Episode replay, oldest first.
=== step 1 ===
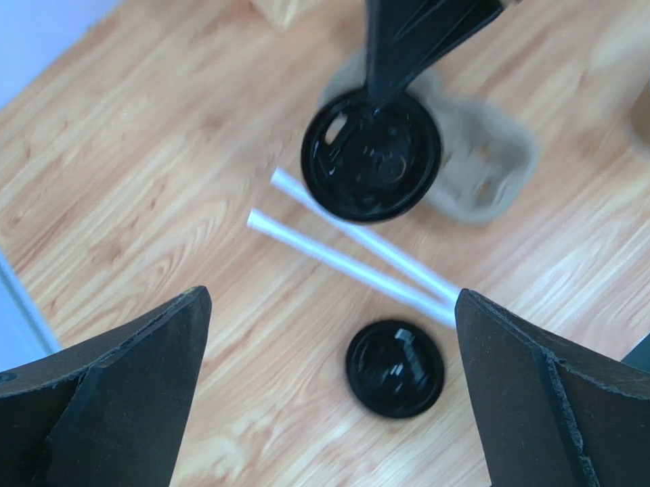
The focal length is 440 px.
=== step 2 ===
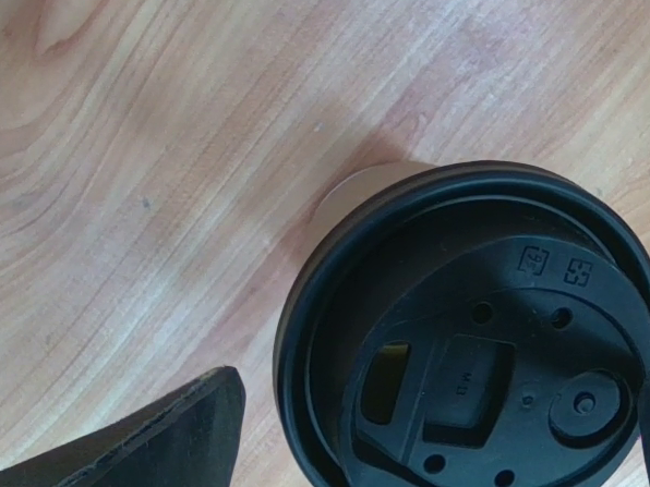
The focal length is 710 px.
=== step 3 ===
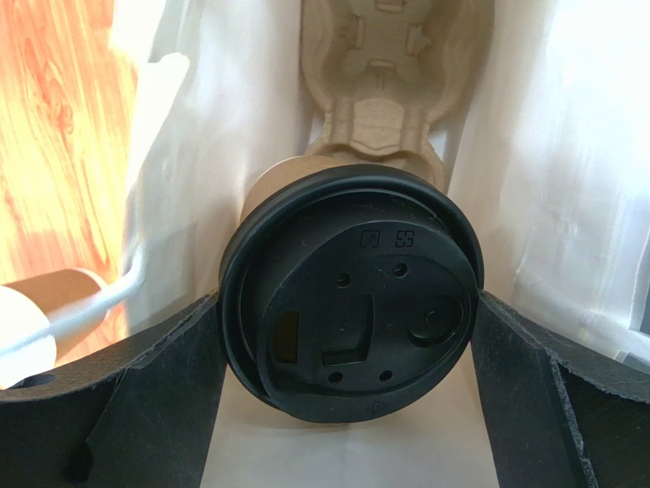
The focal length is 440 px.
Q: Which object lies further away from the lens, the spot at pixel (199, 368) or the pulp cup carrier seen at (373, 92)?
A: the pulp cup carrier seen at (373, 92)
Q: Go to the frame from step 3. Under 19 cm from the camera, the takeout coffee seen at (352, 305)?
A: yes
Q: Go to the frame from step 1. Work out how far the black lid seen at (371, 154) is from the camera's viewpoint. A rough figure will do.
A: 27 cm
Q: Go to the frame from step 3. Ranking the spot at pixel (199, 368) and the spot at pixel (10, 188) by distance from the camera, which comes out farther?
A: the spot at pixel (10, 188)
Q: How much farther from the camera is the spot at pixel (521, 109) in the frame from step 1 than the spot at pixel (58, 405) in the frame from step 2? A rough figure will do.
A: 20 cm
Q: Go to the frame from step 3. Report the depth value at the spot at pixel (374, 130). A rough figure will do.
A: 28 cm
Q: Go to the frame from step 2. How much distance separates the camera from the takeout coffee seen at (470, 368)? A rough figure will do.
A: 13 cm
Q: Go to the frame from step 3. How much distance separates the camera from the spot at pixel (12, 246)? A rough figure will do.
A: 46 cm
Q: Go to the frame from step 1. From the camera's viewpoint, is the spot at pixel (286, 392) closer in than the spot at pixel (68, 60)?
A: yes
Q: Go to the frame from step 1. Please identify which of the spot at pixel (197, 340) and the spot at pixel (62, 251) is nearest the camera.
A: the spot at pixel (197, 340)
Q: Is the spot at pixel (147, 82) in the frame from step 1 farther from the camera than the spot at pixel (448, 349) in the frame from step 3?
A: yes
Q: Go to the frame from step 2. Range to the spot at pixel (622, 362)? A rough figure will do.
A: 14 cm
